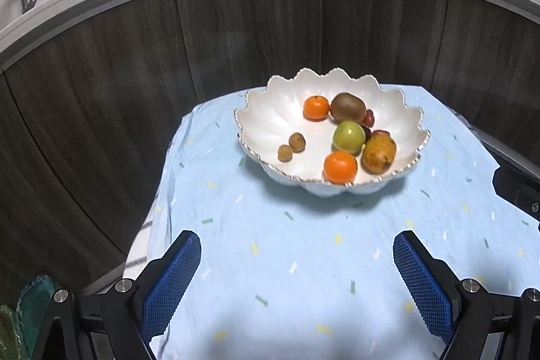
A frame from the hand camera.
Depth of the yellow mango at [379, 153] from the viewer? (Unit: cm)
Roughly 32.6 cm.
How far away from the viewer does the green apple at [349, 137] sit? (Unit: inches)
Somewhere near 13.9 in.
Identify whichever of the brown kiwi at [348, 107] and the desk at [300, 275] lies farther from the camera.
The brown kiwi, by depth.
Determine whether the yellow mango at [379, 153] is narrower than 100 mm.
Yep
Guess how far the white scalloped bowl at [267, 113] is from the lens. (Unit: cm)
It's about 41.8 cm away.
